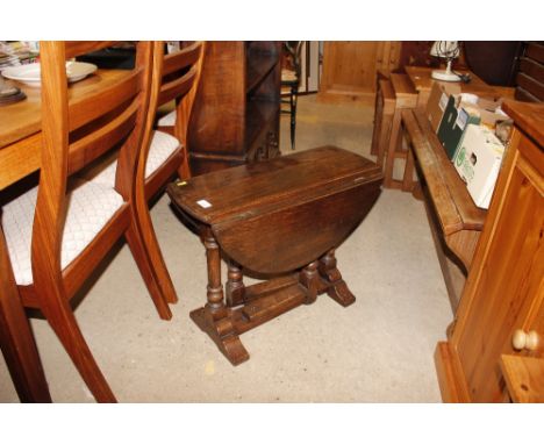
> Which is nearer to the camera, would you say: the dining chair at x=164, y=142 or the table lamp?
dining chair
> Camera distance of the patterned chair cushion at x=152, y=164, in metres? Just the number.
2.18
> Depth of the cardboard box at x=479, y=163 from the viewer, in metres? Just the number.
1.96
> I'm trying to figure out how much farther back pixel x=373, y=250 is than pixel x=226, y=213. Any idea, in metres? Just the number.
0.85
